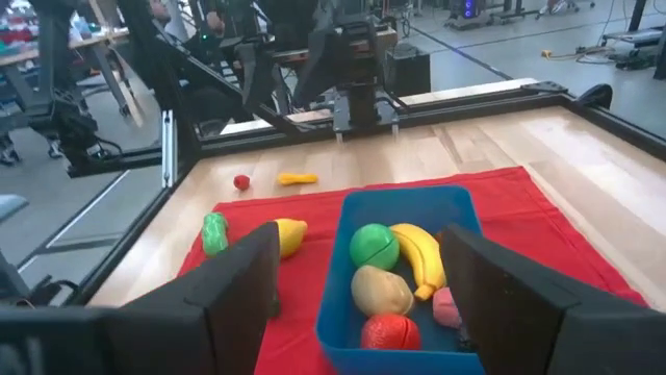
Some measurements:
Question: In gripper terms, how much left/right and up/down until the tool tip points at the green ball at pixel (373,246)? No need to be exact. Say it as you would aloud.
Answer: right: three centimetres, down: eleven centimetres

Question: How should the TCP move, along its own three axes, to reach the banana at pixel (419,245)? No need to be exact. Say it as you would aloud.
Answer: right: seven centimetres, down: eleven centimetres, forward: nineteen centimetres

